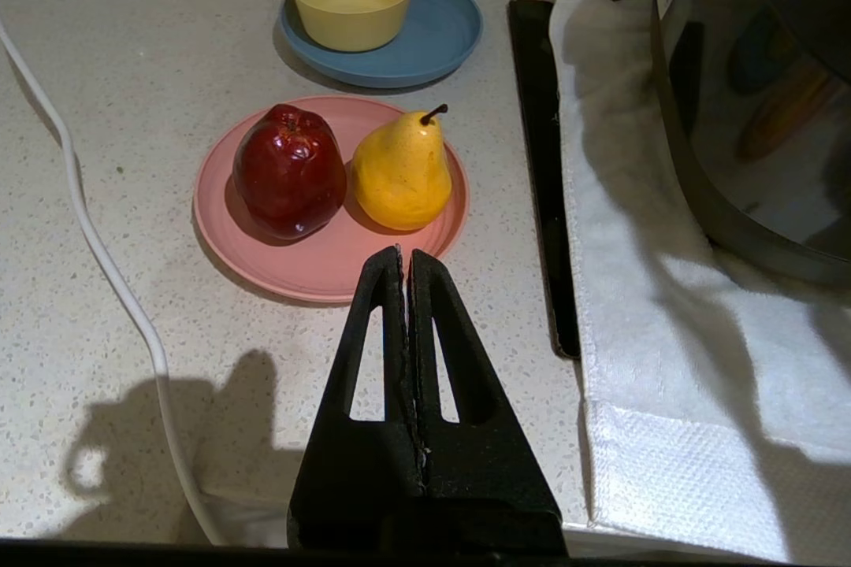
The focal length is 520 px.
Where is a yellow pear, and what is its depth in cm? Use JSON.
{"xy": [398, 166], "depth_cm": 33.3}
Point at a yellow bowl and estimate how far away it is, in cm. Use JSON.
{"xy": [349, 24], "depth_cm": 46.5}
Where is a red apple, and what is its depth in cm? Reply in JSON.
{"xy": [289, 176], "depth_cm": 31.5}
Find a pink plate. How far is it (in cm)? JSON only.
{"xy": [306, 270], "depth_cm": 36.1}
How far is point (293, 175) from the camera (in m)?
0.32
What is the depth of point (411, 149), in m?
0.32
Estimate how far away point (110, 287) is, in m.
0.35
